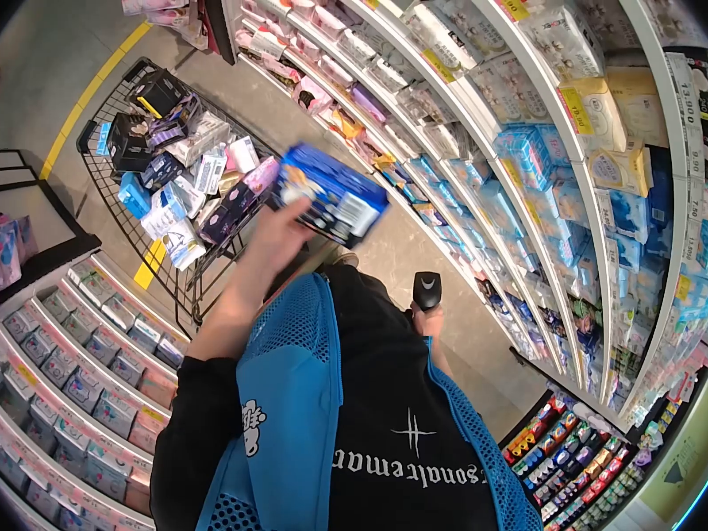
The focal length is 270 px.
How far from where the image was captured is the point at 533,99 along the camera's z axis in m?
0.381

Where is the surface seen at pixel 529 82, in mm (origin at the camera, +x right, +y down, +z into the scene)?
(338, -350, 356)

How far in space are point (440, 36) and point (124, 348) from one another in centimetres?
149.7

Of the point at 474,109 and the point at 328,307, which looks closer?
the point at 328,307

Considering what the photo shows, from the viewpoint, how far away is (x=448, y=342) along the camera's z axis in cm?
203.3

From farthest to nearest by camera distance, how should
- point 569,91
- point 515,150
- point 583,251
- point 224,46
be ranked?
point 224,46 > point 583,251 > point 515,150 > point 569,91

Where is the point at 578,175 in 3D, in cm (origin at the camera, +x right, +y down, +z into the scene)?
(43.1, -17.1, 36.9)

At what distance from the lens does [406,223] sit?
60.71 inches

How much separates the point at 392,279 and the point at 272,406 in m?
1.488

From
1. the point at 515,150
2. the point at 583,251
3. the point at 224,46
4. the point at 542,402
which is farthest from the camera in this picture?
the point at 542,402

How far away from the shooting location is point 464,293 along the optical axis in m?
1.871

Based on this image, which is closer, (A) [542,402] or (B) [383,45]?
(B) [383,45]

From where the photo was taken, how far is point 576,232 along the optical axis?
631 mm

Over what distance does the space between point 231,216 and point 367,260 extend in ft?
3.394

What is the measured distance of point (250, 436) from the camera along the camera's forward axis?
0.175 meters

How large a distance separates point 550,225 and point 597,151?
0.324 m

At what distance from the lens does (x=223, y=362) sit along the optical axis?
33.3 centimetres

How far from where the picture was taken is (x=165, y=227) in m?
0.584

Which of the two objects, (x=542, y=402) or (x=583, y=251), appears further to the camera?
(x=542, y=402)

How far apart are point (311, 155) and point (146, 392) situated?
1.127 m

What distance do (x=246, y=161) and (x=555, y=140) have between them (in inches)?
28.86

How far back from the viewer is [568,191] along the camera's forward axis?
46.9 cm

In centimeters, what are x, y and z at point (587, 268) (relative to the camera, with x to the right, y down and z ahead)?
(70.9, 1.3, 60.5)
